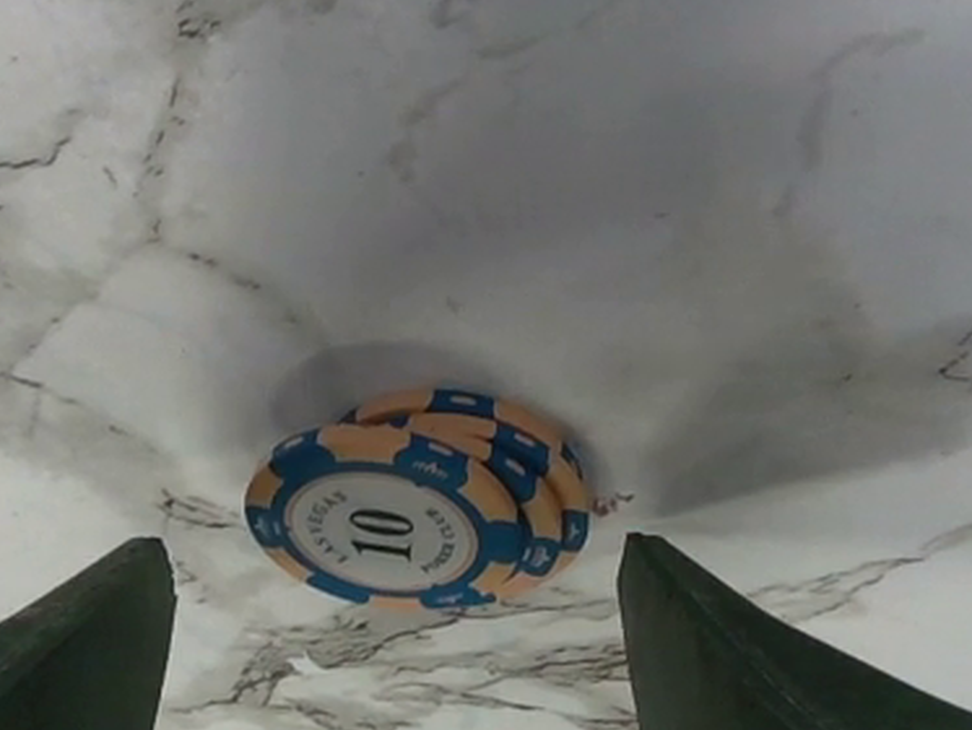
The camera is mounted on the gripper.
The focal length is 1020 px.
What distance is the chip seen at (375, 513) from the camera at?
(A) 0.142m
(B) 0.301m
A
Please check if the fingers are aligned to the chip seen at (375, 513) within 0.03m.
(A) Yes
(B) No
A
